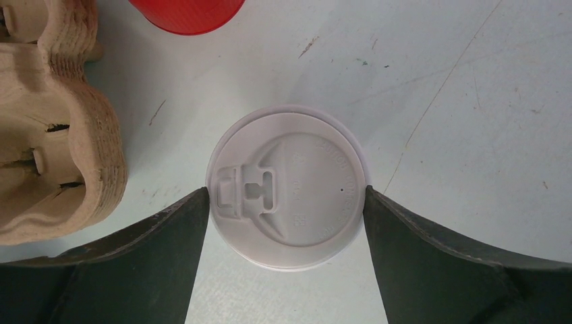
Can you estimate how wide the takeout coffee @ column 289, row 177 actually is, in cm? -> Looks like 7.8 cm.
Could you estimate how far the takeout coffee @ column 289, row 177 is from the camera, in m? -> The depth is 0.140 m.
